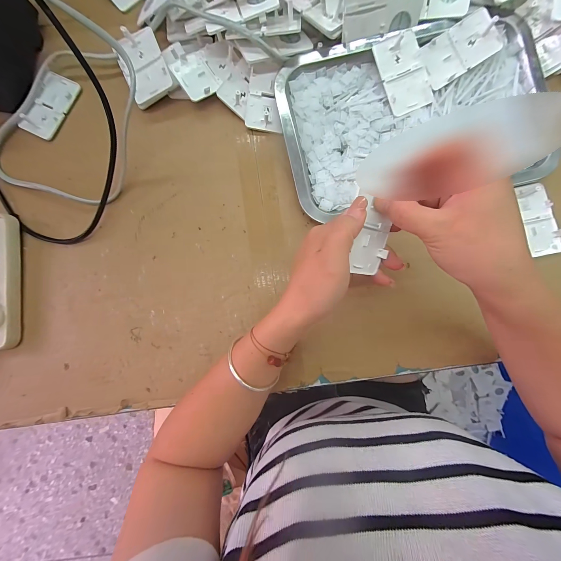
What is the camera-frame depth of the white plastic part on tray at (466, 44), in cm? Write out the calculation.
Edges: (426, 70), (494, 26)
Actual span across the view ≈ 9.6 cm
Apparent span = √((494 - 426)² + (70 - 26)²) = 81 px
Focal length ≈ 240 px
Depth = focal length × actual span / apparent span = 240 × 9.6 / 81 = 28.4 cm
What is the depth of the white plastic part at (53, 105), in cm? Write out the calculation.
Edges: (66, 78), (34, 135)
Actual span across the view ≈ 8.6 cm
Apparent span = √((66 - 34)² + (135 - 78)²) = 65 px
Depth = focal length × actual span / apparent span = 240 × 8.6 / 65 = 31.8 cm
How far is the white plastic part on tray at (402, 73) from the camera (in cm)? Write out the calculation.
Edges: (390, 36), (414, 110)
Actual span across the view ≈ 9.3 cm
Apparent span = √((414 - 390)² + (110 - 36)²) = 78 px
Depth = focal length × actual span / apparent span = 240 × 9.3 / 78 = 28.6 cm
